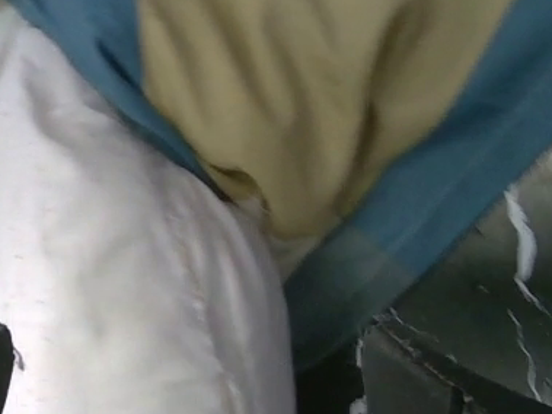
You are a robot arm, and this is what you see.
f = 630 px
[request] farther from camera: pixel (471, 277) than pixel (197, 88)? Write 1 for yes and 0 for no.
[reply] 1
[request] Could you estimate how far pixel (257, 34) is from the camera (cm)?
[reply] About 27.8 centimeters.
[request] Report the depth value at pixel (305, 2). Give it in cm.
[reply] Close to 28.0 centimeters.
